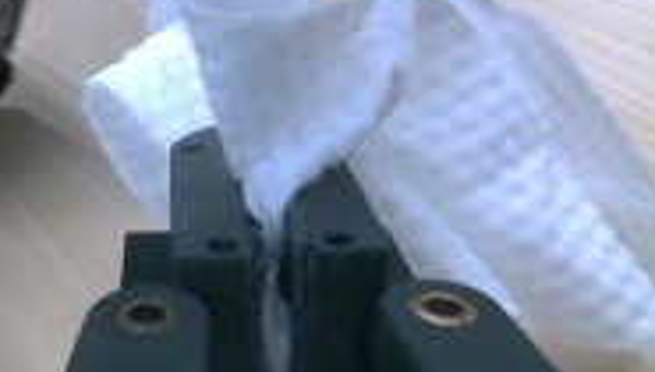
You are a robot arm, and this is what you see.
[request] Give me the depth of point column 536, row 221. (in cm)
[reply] Close to 11.5 cm.
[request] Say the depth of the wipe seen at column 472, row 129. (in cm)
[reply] Around 11.2 cm.
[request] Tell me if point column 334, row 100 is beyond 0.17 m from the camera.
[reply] Nope
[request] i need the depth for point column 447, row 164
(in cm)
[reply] About 11.2 cm from the camera.
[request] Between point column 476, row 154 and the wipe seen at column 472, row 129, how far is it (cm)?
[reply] About 0.4 cm.
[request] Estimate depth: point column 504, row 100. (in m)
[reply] It's 0.112 m away.
